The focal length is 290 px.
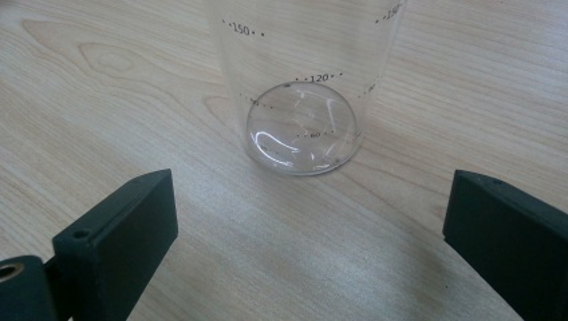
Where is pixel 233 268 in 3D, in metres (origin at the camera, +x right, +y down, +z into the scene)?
(-0.018, 0.040, 0.106)

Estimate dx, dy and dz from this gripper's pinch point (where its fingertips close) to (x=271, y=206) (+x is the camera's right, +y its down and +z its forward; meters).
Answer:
(-0.014, 0.012, 0.006)

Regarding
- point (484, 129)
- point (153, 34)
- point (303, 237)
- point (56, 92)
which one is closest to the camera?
point (303, 237)

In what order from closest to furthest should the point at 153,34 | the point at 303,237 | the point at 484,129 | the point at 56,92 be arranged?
the point at 303,237, the point at 484,129, the point at 56,92, the point at 153,34

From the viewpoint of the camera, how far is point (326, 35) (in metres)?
0.073

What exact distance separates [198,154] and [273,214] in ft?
0.149

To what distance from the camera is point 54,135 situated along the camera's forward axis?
0.469 feet

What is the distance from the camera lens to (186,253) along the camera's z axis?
11.0 cm

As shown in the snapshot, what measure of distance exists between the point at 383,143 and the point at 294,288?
0.240ft

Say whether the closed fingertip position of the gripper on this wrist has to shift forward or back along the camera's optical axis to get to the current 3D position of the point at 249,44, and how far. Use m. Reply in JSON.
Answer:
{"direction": "back", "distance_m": 0.035}

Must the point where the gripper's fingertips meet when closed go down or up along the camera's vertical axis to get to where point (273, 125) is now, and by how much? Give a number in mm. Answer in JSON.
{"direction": "up", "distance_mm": 19}

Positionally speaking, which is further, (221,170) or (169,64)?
(169,64)

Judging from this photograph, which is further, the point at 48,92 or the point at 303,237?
the point at 48,92

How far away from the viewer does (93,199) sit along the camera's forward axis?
123 mm

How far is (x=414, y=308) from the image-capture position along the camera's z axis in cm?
9.7

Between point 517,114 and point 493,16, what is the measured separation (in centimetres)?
7.9

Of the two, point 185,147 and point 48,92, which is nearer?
point 185,147

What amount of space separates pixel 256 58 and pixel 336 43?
0.87 inches

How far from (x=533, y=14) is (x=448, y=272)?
17.6cm

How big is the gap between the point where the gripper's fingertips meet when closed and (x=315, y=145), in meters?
0.013

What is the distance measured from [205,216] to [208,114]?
0.176ft

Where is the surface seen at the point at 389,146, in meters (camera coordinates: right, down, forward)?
(0.047, -0.006, 0.131)

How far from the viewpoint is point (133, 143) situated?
0.138m

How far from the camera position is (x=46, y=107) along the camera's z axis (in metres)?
0.153

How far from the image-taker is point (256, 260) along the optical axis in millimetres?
107

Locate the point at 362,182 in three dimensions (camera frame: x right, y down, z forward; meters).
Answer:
(0.033, 0.009, 0.122)

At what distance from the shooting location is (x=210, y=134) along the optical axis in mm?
139
